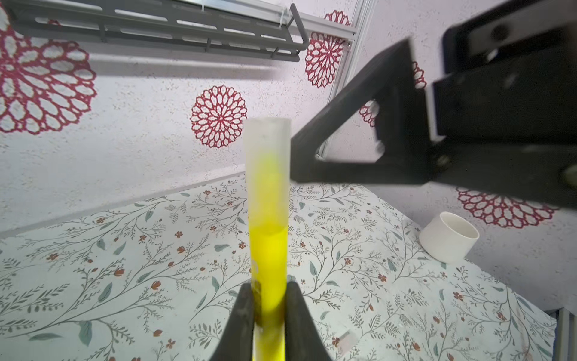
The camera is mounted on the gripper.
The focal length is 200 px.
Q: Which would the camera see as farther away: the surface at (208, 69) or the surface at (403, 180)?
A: The surface at (208, 69).
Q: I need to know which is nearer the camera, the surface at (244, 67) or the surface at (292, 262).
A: The surface at (292, 262).
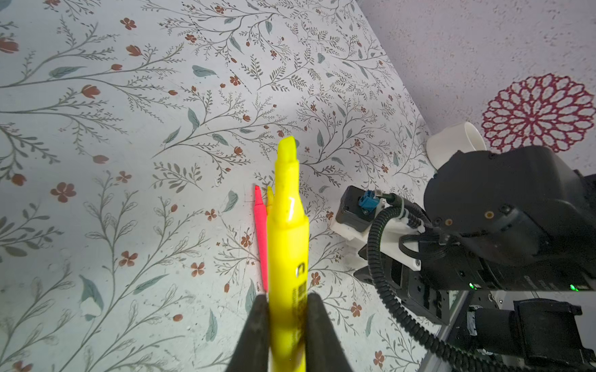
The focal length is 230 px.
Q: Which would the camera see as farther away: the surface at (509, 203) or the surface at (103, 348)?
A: The surface at (103, 348).
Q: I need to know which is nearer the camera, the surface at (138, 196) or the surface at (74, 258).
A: The surface at (74, 258).
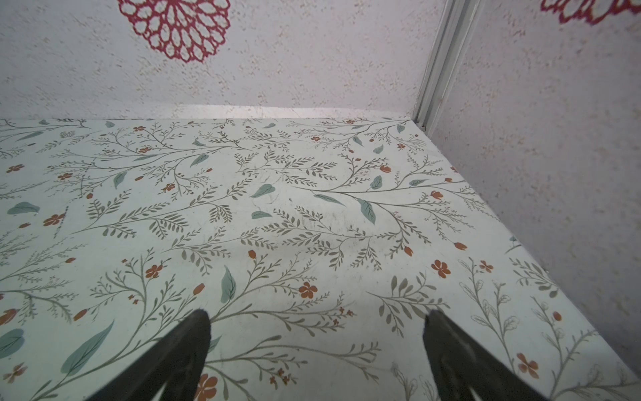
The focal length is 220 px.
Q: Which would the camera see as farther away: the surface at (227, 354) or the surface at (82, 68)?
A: The surface at (82, 68).
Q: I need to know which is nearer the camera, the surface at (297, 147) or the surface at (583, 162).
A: The surface at (583, 162).
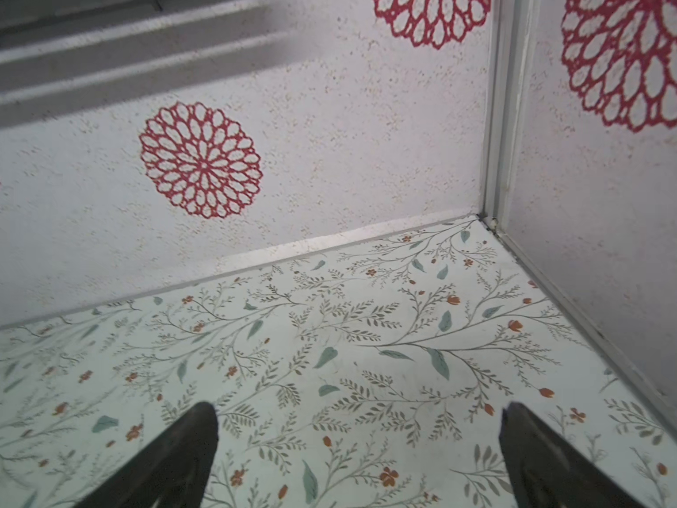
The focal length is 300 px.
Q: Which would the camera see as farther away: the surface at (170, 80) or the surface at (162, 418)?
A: The surface at (170, 80).
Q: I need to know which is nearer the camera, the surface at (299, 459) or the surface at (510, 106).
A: The surface at (299, 459).
